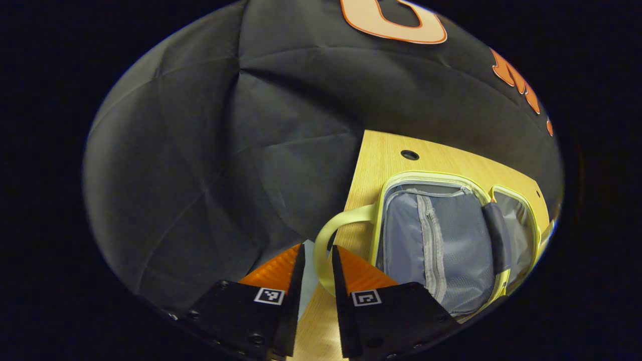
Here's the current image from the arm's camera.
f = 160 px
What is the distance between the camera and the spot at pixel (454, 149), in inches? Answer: 17.7 in.
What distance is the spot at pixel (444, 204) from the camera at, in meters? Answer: 0.221 m.
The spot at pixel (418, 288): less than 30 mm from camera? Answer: No.
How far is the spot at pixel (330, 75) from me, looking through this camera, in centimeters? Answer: 36.3 cm.
